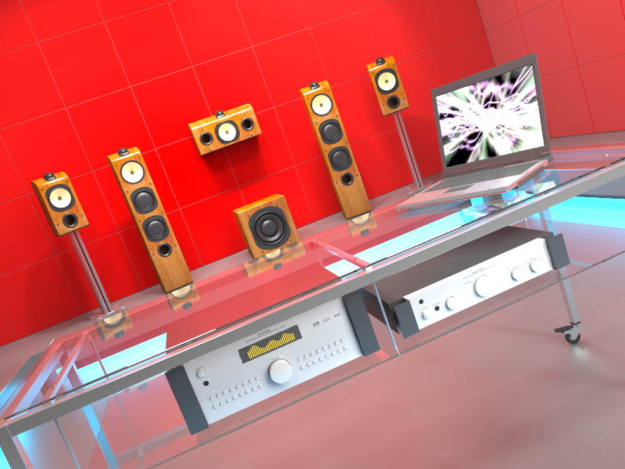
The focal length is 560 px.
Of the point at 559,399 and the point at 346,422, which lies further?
the point at 346,422

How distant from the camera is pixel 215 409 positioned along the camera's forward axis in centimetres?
116

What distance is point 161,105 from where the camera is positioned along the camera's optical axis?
438 centimetres

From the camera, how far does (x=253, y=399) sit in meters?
1.18

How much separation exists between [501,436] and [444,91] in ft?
3.34

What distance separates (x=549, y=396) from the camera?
1703 millimetres

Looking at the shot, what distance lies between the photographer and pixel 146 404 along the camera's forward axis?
1437 millimetres

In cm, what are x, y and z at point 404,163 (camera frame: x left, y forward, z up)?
(-79, 489, 62)

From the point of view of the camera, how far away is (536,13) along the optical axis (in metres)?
4.25

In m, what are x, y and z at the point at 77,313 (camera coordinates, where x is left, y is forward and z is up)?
(1.83, 4.38, -0.61)

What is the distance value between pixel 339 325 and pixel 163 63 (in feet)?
12.1

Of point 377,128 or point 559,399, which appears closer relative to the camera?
point 559,399

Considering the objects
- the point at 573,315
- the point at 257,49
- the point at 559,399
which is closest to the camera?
the point at 559,399

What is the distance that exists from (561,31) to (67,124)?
12.1 ft

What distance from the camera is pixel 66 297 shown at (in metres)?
4.35

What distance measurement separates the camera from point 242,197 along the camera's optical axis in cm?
459

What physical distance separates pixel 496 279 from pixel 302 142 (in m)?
3.52

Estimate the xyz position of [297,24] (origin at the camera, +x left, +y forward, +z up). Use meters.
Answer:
(0.12, 4.56, 1.69)

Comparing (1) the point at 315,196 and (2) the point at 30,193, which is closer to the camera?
(2) the point at 30,193

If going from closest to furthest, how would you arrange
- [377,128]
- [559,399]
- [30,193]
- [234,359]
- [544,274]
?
[234,359]
[544,274]
[559,399]
[30,193]
[377,128]

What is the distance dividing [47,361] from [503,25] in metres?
4.49

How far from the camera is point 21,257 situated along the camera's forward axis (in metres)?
4.25

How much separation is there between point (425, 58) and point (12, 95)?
328 centimetres
